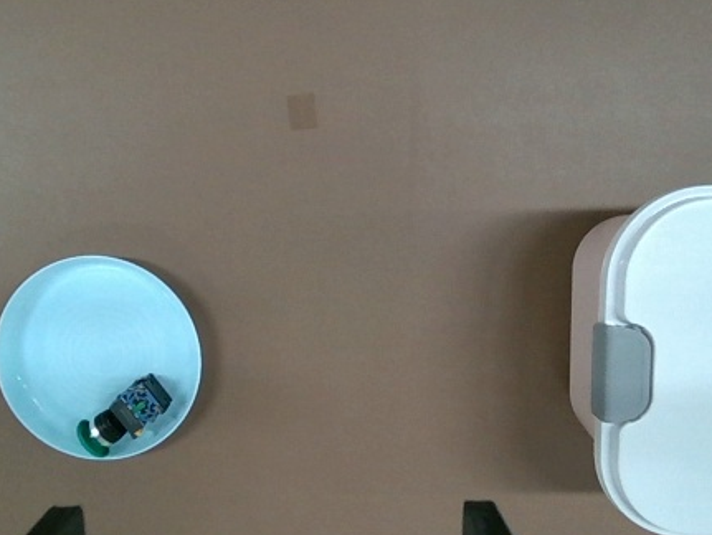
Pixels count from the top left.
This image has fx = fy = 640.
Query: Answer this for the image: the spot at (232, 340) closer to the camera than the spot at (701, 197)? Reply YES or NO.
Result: NO
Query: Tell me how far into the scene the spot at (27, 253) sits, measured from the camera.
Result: Around 56 cm
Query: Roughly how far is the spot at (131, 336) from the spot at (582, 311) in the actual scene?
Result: Around 38 cm
